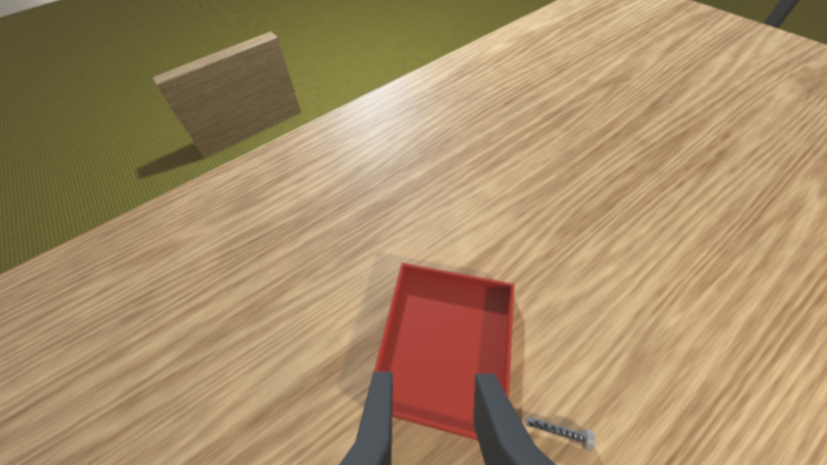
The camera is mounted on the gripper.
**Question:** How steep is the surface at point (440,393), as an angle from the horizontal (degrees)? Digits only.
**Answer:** 0

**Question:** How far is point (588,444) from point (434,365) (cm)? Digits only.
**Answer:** 13.7

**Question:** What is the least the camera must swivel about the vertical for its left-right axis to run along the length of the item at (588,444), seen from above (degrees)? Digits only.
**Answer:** 15

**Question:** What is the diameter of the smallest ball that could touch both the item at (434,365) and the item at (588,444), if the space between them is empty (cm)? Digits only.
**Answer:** 1.7

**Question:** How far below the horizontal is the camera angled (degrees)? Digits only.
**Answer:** 57

